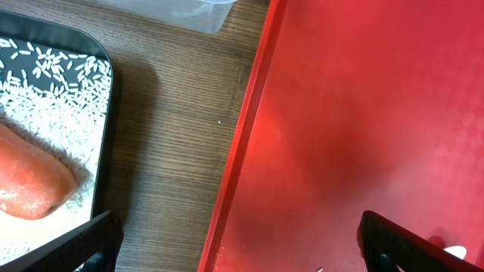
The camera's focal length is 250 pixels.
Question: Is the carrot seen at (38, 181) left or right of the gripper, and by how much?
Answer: 12.3 cm left

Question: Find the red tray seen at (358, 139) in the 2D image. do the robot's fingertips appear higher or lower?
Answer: lower

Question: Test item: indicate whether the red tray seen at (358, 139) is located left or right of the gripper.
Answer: right

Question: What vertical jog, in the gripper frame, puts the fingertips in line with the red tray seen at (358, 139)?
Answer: 2.4 cm down

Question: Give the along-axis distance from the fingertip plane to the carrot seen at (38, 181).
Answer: 4.9 cm

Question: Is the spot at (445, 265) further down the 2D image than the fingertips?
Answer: yes

